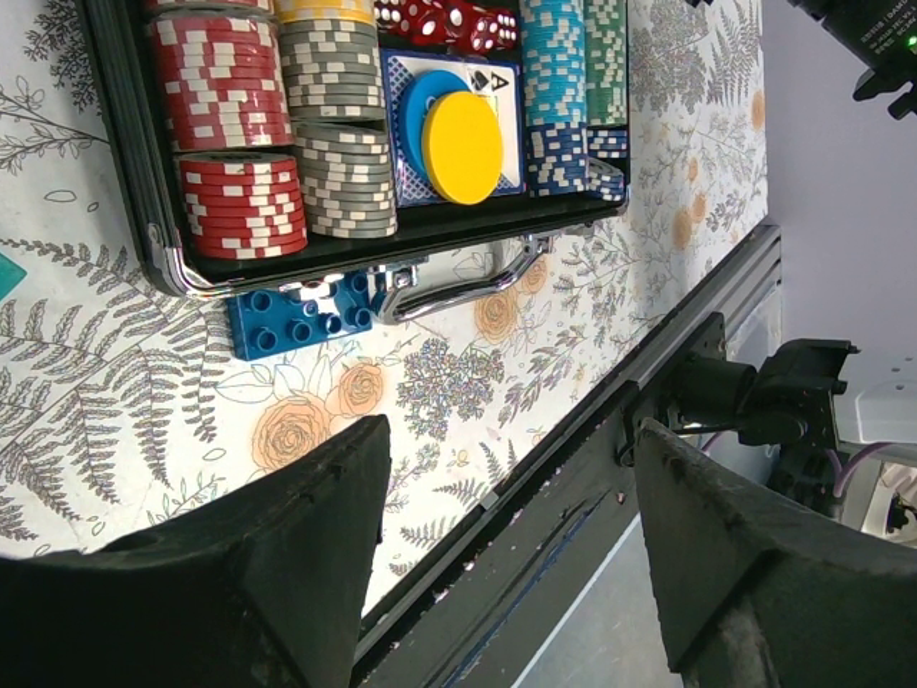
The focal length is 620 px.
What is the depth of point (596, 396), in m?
0.48
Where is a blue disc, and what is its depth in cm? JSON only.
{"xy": [439, 82], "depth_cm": 27.1}
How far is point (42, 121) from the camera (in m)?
0.19
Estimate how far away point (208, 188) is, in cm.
19.7
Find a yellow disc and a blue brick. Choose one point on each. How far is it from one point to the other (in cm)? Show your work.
Yellow disc: pixel (464, 144), depth ≈ 28.1 cm
Blue brick: pixel (278, 326), depth ≈ 25.5 cm
Gap across the image ≈ 11.3 cm
Depth gap = 28.1 - 25.5 = 2.6 cm
Distance = √(gap across the image² + depth gap²) = √(11.3² + 2.6²) = 11.6 cm
